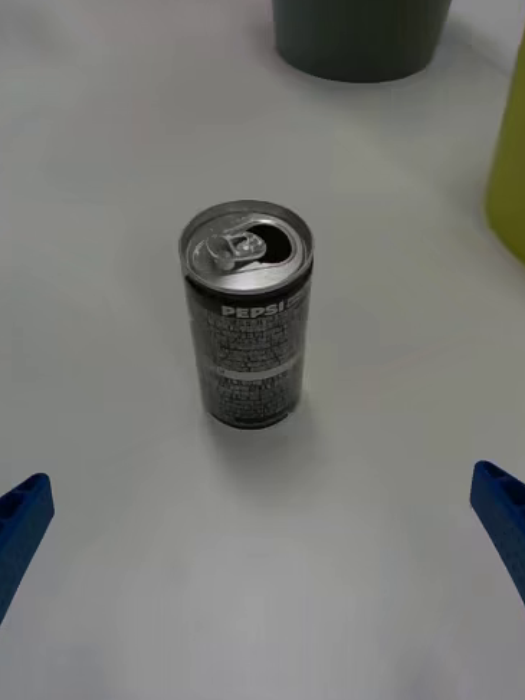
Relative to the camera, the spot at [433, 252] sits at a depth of 14.3 inches.
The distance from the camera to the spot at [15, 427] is 10.7 inches.
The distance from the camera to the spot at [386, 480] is 10.3 inches.
